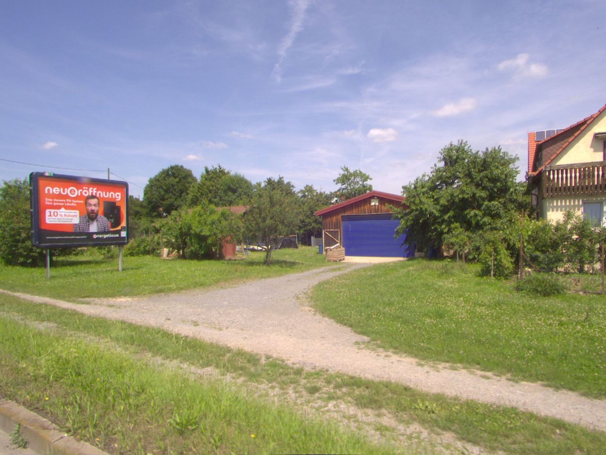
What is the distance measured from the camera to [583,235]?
14425 mm

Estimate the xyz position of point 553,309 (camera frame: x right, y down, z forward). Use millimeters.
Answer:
(5617, 1757, 8132)

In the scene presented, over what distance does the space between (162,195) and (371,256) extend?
4222 cm

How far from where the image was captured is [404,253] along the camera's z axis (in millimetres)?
27868

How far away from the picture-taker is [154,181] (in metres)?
61.2

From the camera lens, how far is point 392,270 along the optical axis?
55.5 ft

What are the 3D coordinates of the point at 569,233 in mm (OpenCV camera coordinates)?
(10554, 244, 14379)

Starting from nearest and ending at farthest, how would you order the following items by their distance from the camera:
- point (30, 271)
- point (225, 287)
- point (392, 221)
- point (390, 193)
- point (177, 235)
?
point (225, 287)
point (30, 271)
point (177, 235)
point (392, 221)
point (390, 193)

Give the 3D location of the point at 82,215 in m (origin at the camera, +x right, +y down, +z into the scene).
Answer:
(-9.34, -0.47, 16.05)

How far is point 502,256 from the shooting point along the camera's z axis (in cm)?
1322

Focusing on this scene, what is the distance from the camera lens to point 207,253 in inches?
964

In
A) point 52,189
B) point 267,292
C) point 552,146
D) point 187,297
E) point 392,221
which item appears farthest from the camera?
point 392,221

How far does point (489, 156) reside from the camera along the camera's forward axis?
2345 cm

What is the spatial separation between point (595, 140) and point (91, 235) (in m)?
23.2

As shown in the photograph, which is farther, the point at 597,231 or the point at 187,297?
the point at 597,231

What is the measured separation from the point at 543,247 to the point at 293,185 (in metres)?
54.4

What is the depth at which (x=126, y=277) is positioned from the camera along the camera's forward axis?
15.0m

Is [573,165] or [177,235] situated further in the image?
[177,235]

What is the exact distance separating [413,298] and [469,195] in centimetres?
1240

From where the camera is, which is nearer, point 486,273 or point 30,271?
point 486,273

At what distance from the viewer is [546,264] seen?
49.3 ft

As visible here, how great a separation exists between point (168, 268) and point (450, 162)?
17.1 m

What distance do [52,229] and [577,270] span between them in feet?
68.2
